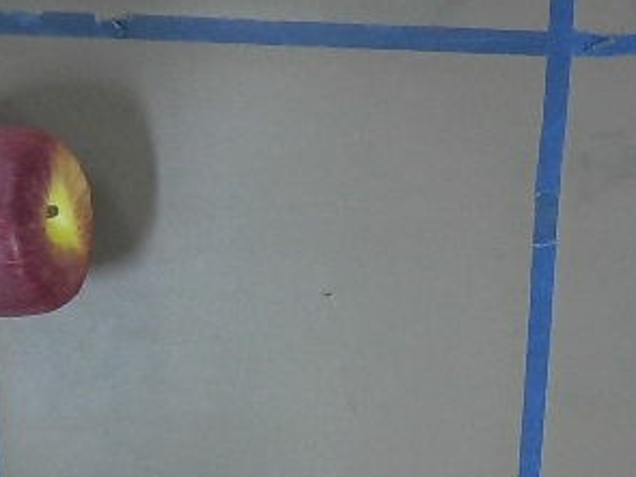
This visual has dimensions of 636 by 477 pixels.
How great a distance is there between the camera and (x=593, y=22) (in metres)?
0.408

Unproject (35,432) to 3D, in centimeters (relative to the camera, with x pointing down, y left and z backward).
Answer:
(8.8, 12.7, -46.6)

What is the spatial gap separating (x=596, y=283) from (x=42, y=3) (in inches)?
10.12

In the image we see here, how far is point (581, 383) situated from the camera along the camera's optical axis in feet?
1.424

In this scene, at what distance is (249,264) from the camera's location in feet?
1.448

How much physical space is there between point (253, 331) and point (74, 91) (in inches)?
4.87

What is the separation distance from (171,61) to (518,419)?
214 millimetres

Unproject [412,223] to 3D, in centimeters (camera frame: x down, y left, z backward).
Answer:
(-0.7, -4.1, -43.0)

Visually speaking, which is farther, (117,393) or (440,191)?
(117,393)

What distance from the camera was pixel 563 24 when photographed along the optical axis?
0.409 m

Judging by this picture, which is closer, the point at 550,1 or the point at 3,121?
the point at 550,1

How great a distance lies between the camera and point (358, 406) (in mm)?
447

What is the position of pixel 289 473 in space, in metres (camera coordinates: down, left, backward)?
(0.107, 0.013, -0.456)

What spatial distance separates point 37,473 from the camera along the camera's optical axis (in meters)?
0.469

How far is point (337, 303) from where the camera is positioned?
440mm

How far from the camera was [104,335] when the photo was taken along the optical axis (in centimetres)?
45.5

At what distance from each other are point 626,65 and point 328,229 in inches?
5.60

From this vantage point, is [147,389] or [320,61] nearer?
[320,61]

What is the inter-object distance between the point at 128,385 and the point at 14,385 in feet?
0.167

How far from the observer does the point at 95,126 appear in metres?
0.439

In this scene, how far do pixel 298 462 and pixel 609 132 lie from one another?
7.90 inches
